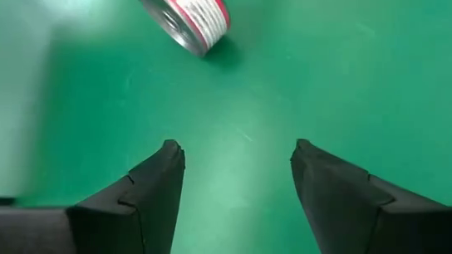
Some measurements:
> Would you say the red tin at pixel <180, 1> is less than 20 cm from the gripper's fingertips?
Yes.
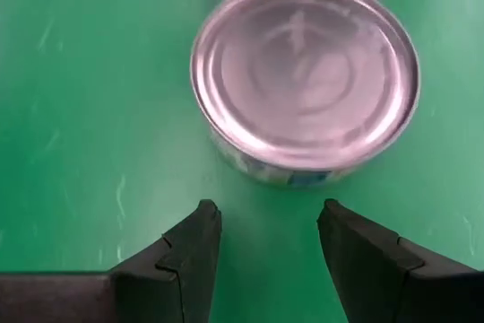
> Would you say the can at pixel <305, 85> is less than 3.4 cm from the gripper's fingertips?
No.
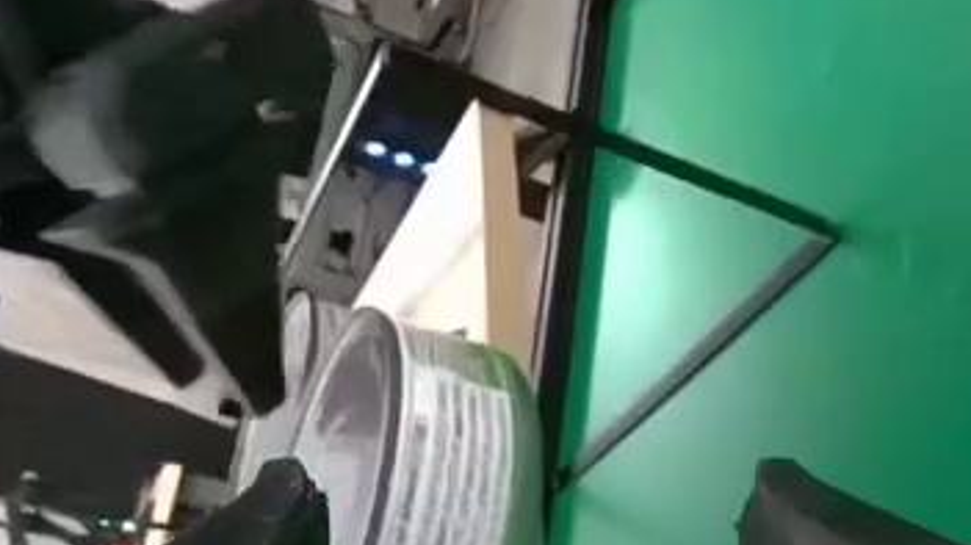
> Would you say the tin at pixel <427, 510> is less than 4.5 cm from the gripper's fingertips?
No.
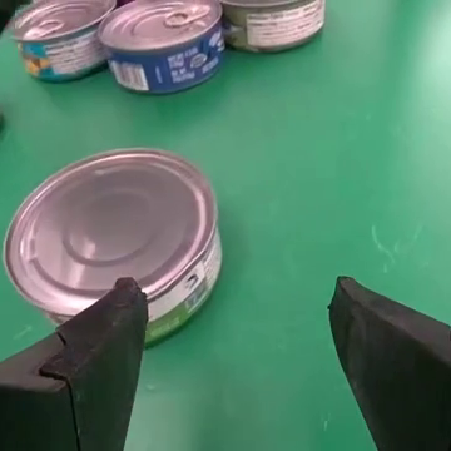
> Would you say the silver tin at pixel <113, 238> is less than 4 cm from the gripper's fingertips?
No.
